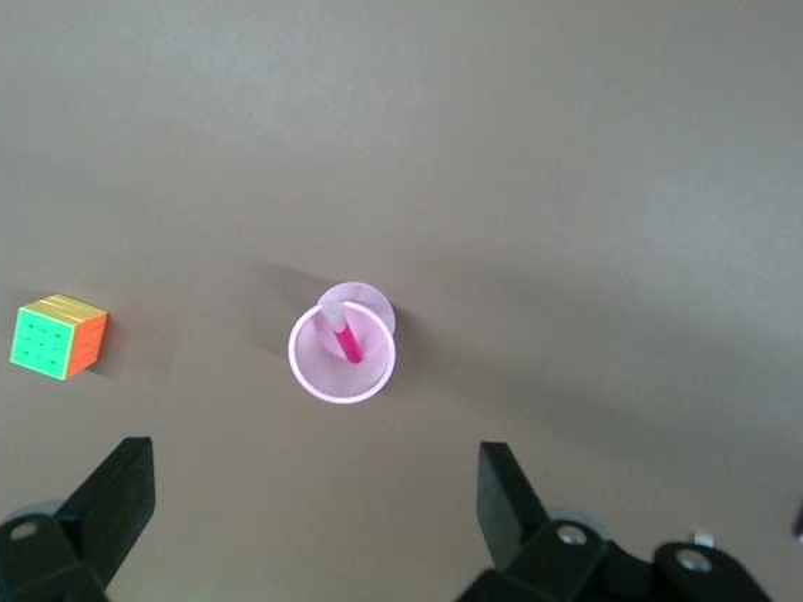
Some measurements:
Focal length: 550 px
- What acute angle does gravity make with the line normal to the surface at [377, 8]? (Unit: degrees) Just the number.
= 0
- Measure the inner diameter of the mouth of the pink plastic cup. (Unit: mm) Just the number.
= 82
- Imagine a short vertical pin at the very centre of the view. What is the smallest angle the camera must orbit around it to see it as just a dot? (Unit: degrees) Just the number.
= 13
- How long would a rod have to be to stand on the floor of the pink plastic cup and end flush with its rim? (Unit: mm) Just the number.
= 86
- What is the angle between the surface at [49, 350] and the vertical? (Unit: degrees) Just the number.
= 89
